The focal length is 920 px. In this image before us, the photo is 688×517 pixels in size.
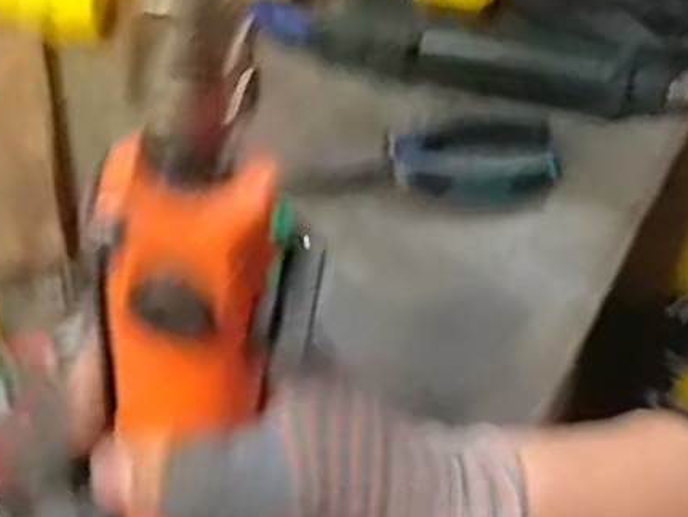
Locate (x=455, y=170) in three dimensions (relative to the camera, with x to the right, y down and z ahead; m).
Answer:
(0.060, -0.047, 0.518)

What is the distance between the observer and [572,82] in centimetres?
55.7

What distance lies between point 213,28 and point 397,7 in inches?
16.83

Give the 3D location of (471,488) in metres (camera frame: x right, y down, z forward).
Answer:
(0.038, 0.069, 0.271)

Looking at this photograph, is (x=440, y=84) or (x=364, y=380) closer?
(x=364, y=380)

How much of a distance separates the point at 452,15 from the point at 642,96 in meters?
0.12

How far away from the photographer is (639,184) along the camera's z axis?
0.56 meters

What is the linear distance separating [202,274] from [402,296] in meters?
0.29

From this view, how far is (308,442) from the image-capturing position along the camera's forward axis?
236 millimetres

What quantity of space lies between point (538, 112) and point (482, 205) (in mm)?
78

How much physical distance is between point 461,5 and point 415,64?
0.04 meters

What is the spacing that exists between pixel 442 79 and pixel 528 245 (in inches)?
4.85

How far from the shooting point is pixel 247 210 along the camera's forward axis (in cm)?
19.4

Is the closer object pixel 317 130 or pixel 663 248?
pixel 317 130

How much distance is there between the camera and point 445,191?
1.679 feet

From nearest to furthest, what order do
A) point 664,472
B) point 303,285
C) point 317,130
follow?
point 303,285 < point 664,472 < point 317,130

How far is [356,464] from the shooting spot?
0.25 m

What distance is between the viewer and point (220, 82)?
0.18 m

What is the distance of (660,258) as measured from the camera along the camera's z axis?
942 millimetres

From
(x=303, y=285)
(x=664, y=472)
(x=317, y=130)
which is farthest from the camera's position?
(x=317, y=130)

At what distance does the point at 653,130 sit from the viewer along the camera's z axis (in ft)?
1.85

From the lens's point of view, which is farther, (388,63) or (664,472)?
(388,63)

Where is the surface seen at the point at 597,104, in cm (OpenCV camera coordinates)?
(14.4, -8.6, 55.3)
